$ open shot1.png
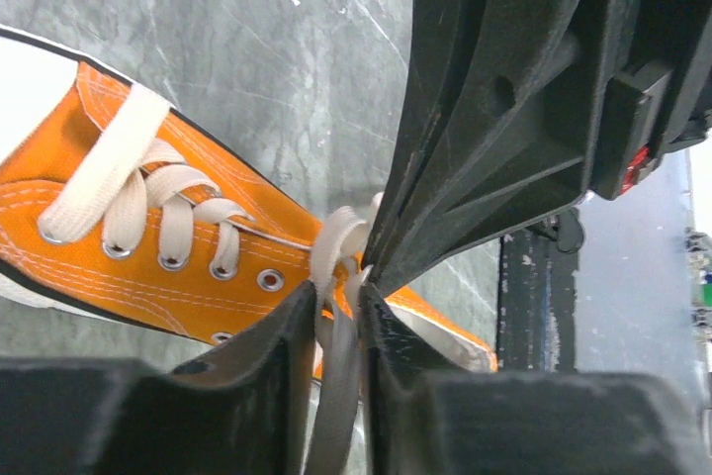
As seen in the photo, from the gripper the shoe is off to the left.
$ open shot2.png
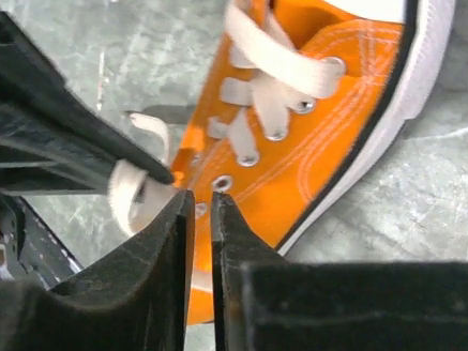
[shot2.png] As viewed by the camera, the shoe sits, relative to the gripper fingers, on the right.
